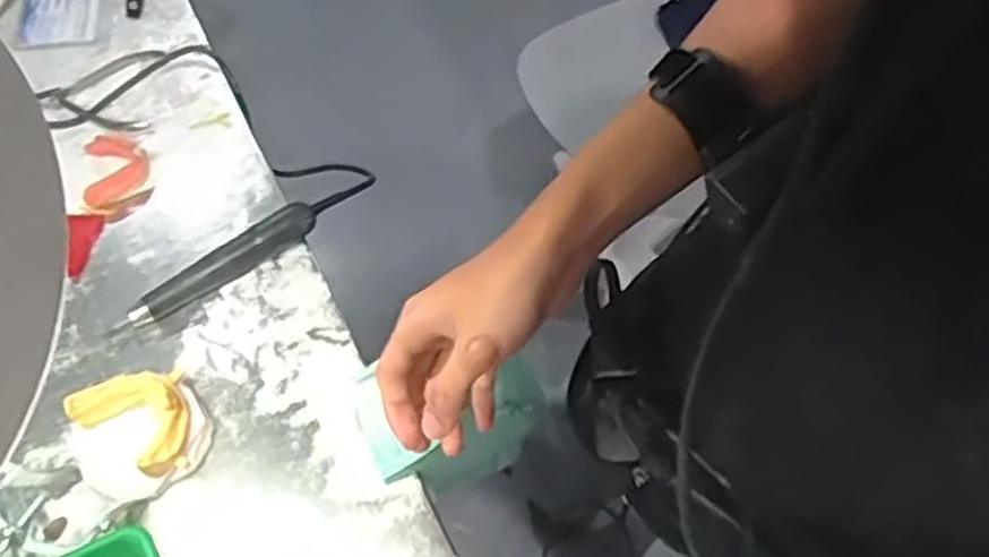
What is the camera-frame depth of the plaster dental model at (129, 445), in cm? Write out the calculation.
Opposite edges: (76, 460), (204, 408)
Actual size across the view ≈ 8.8 cm
Size in pixels = sqrt((204 - 76)^2 + (460 - 408)^2) = 138 px
Focal length ≈ 860 px
Depth = focal length * actual size / size in pixels = 860 * 8.8 / 138 = 54.8 cm
